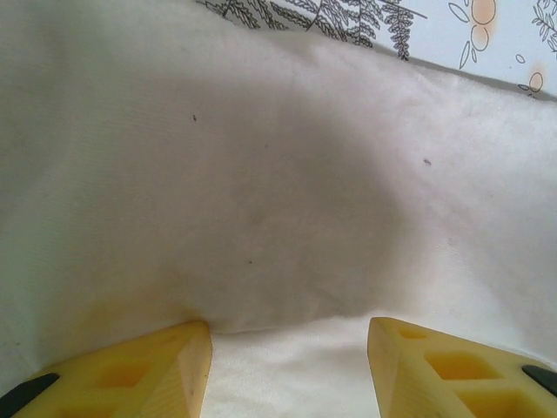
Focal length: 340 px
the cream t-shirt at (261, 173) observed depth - 9.7 centimeters
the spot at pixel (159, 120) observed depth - 8.4 centimeters
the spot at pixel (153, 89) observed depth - 8.2 centimeters
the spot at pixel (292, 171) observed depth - 10.1 centimeters
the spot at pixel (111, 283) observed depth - 8.5 centimeters
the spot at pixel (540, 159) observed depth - 15.0 centimeters
